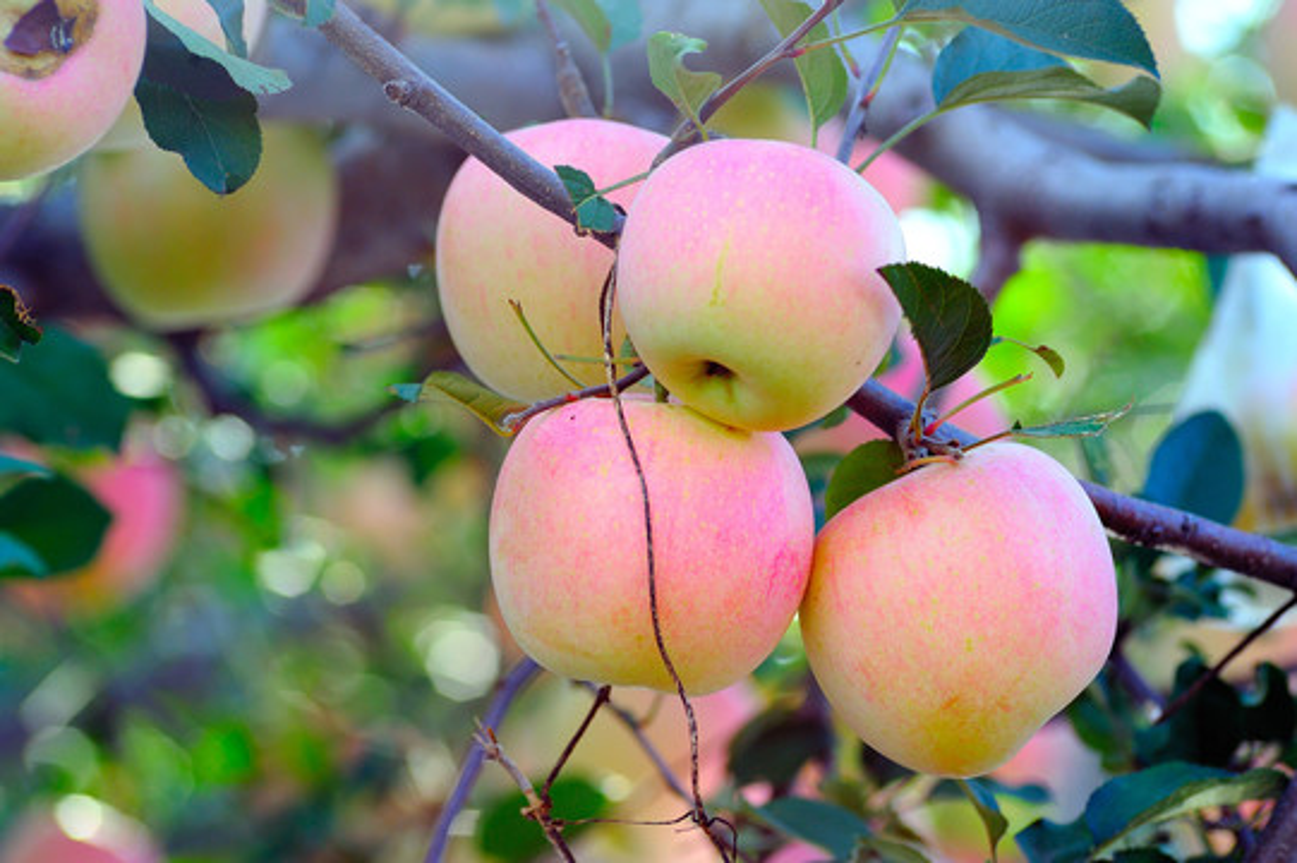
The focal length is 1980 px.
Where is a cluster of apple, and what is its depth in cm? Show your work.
Location: (725, 471)
Endpoints: (461, 169), (1032, 729)
Apparent size = √((1032 - 461)² + (729 - 169)²) = 800 px
True size ≈ 19.1 cm
Distance = focal length · true size / apparent size = 1980 · 19.1 / 800 = 47.3 cm
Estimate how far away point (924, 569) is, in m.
0.471
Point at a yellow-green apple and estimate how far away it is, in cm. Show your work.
Location: (960, 607)
Endpoints: (861, 737), (1068, 473)
Apparent size = √((1068 - 861)² + (737 - 473)²) = 335 px
True size ≈ 8.0 cm
Distance = focal length · true size / apparent size = 1980 · 8.0 / 335 = 47.3 cm
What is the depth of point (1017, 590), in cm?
46.8
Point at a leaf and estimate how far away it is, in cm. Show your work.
Location: (1027, 77)
Endpoints: (938, 63), (1159, 99)
Apparent size = √((1159 - 938)² + (99 - 63)²) = 224 px
True size ≈ 6.0 cm
Distance = focal length · true size / apparent size = 1980 · 6.0 / 224 = 53.0 cm
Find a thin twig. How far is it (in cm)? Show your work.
Location: (574, 396)
Endpoints: (502, 425), (648, 372)
Apparent size = √((648 - 502)² + (425 - 372)²) = 155 px
True size ≈ 3.9 cm
Distance = focal length · true size / apparent size = 1980 · 3.9 / 155 = 49.8 cm
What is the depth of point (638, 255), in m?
0.461
